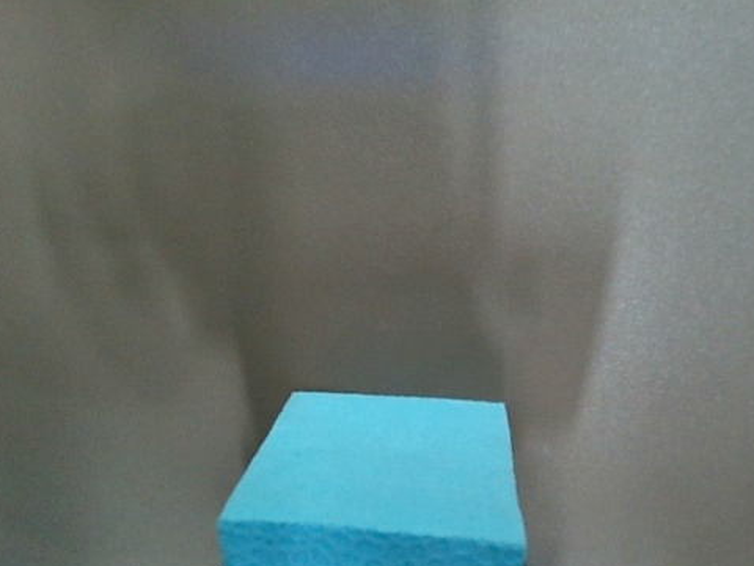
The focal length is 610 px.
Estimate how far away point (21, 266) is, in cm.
16.5
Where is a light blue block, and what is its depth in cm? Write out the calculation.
Location: (373, 529)
Edge pixels: (223, 553), (523, 553)
Span in the image = 523 − 223 = 300 px
Actual span ≈ 5.6 cm
Distance from the camera = focal length × actual span ÷ span in the image = 610 × 5.6 ÷ 300 = 11.4 cm
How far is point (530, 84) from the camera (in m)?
0.133
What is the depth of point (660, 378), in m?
0.155
